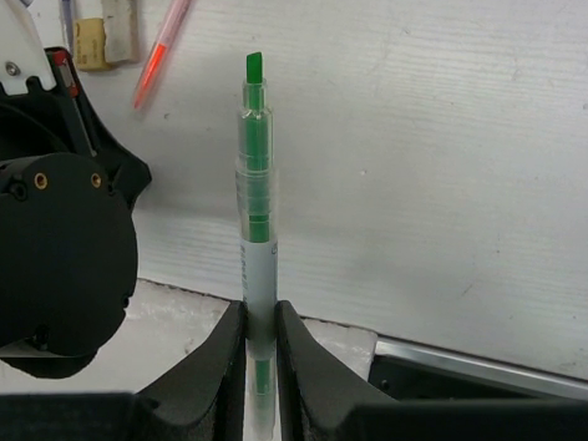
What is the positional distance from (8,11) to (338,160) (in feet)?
0.61

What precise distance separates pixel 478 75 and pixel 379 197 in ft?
0.28

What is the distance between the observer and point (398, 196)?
0.30 m

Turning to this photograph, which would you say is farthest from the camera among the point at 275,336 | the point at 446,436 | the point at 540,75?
the point at 540,75

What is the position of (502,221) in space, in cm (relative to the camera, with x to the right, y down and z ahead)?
(11.8, 0.1, 28.4)

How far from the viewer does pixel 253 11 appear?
30.6cm

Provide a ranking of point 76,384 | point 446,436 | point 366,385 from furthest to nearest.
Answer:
point 76,384
point 366,385
point 446,436

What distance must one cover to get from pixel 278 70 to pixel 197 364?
0.801ft

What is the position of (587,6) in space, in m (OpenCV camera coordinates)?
(0.151, -0.110, 0.265)

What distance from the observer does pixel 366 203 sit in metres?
0.30

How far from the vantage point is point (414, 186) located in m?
0.29

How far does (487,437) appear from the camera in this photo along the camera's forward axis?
0.106 ft

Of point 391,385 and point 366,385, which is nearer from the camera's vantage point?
point 366,385

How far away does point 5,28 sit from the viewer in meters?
0.19

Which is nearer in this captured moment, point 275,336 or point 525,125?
point 275,336

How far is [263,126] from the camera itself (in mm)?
109

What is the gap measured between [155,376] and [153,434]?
327 millimetres

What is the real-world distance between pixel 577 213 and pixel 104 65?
0.990 feet

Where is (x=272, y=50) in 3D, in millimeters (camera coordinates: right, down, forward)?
(-14, -104, 306)

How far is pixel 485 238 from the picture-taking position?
0.29m

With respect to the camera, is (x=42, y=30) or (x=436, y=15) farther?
(x=42, y=30)

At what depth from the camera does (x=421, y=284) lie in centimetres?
29.7

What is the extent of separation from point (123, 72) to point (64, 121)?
0.14 metres
